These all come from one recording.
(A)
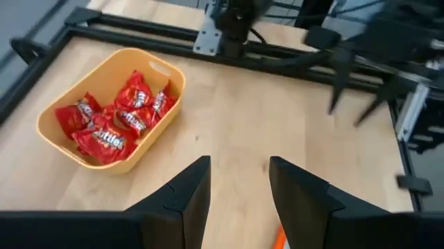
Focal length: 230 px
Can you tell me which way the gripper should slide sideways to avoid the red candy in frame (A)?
right
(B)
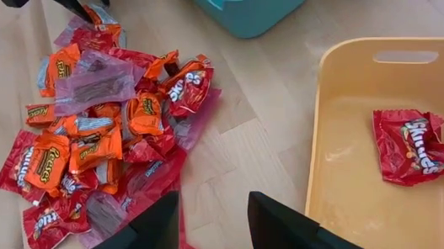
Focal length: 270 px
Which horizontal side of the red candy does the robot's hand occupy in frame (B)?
left
